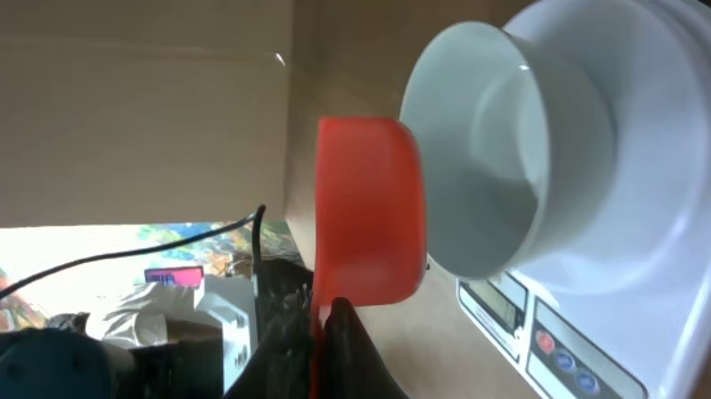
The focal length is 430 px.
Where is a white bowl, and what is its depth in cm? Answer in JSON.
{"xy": [505, 116], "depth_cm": 23.2}
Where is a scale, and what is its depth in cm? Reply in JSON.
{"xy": [599, 317], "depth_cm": 20.2}
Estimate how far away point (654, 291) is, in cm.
17.6
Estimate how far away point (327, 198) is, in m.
0.11
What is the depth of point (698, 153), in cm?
14.9
